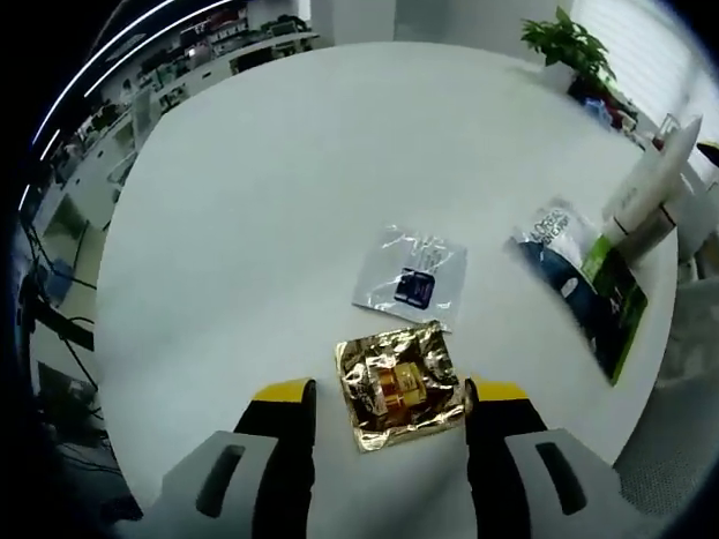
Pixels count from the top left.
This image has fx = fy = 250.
The straight-line distance between the gold sachet at (399, 386) and the worktop at (255, 178) is 9 in.
The straight-line distance between the spot at (221, 159) and the spot at (575, 252) is 15 in.
The straight-line distance between the spot at (305, 282) and the spot at (411, 281) is 3 in.
